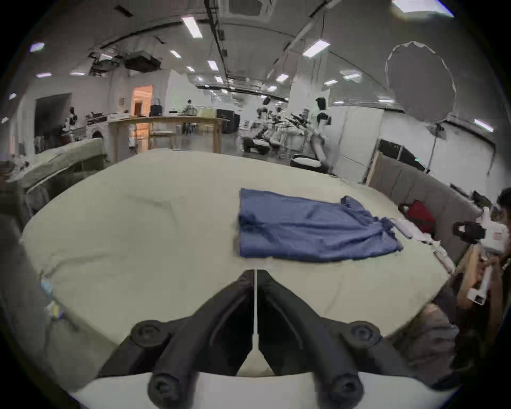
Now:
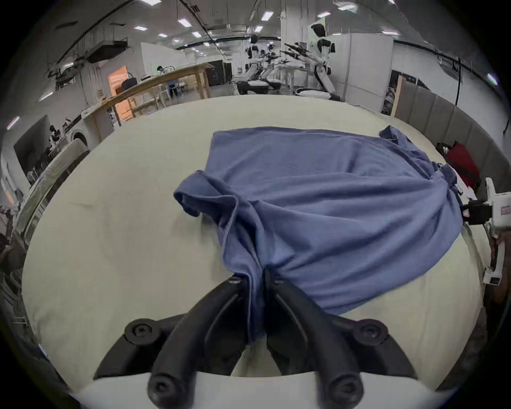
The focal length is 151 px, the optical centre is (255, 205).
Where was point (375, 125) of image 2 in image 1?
[340, 194]
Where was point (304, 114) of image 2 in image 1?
[292, 185]
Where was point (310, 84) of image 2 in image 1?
[306, 150]
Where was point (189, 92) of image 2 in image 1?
[198, 133]
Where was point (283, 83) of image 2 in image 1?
[282, 145]
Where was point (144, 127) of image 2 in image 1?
[180, 163]
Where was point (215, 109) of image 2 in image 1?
[235, 168]
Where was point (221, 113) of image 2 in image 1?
[240, 174]
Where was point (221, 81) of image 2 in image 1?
[228, 130]
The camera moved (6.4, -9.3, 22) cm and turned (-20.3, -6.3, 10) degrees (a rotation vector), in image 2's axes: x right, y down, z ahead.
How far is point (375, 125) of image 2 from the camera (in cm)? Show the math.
Same point in image 1: (340, 194)
Lens distortion: too large to triangulate
Depth ≈ 41.7 cm
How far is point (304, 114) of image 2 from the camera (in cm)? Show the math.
Same point in image 1: (292, 185)
Lens distortion: too large to triangulate
Depth ≈ 40.1 cm
